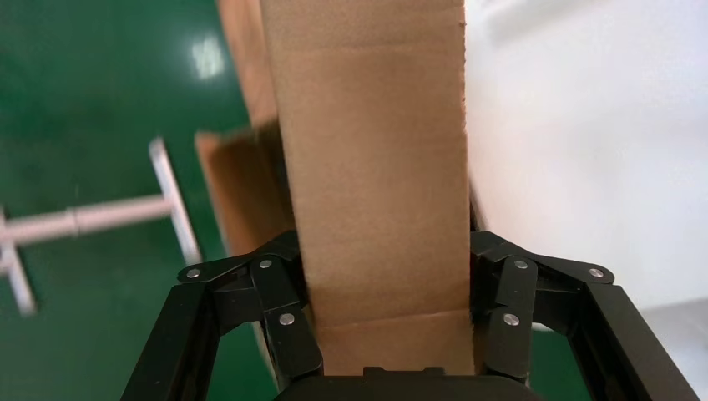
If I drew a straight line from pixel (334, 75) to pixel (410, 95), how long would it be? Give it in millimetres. 22 millimetres.
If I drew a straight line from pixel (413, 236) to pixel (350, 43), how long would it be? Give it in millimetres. 60 millimetres.
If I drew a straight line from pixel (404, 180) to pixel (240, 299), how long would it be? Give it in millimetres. 64 millimetres.
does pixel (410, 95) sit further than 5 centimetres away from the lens Yep.
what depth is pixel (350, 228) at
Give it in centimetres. 11 centimetres.
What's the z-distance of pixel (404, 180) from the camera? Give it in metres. 0.11 metres.
